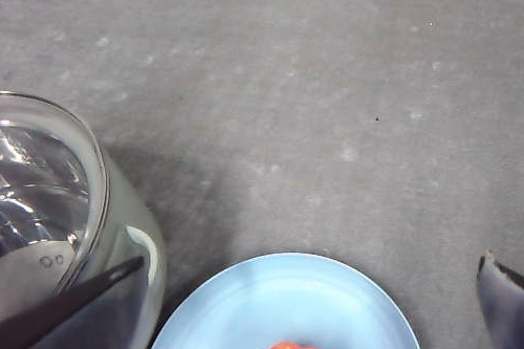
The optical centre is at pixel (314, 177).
Operator: Along the camera's axes (x right, y down, z forward), how many inches is the lid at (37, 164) from the gripper's fingertips in x, in y, and in z? Make each value positive if it lies on that axis's positive side of the fingertips.
Robot: (-8.4, -1.4, 9.2)
